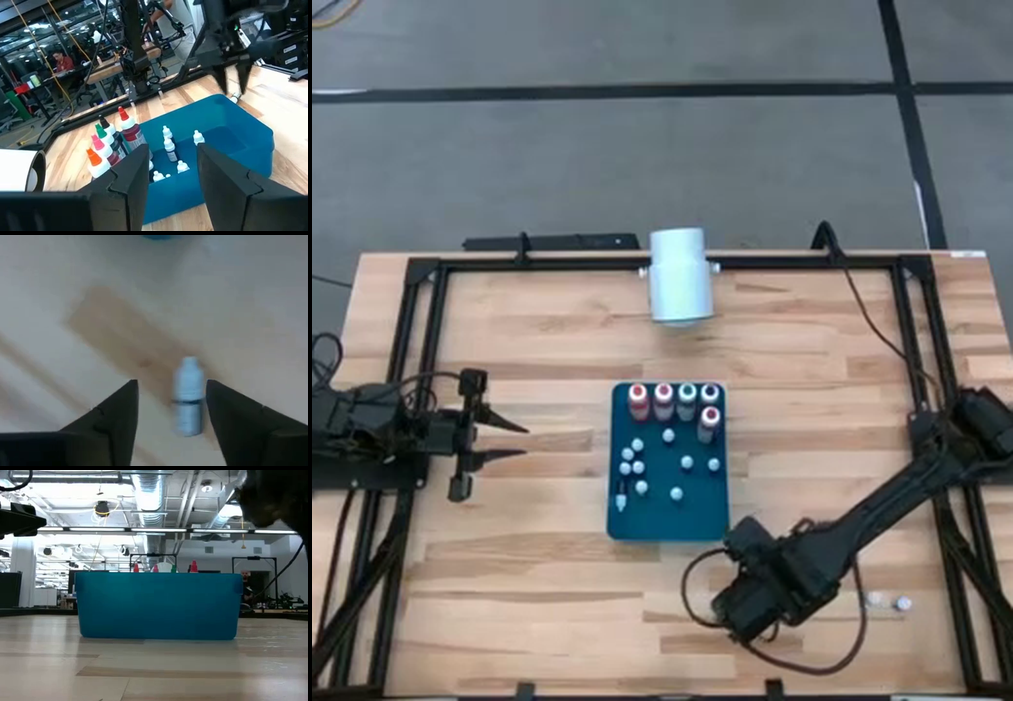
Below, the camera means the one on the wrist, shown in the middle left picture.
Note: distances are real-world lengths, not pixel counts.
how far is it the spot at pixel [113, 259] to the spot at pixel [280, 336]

0.117 meters

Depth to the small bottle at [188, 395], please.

0.128 meters

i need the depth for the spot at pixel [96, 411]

0.071 meters

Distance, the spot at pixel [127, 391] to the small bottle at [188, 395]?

0.051 meters

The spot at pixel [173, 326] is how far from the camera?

0.135 meters

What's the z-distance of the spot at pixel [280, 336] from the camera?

0.134 meters

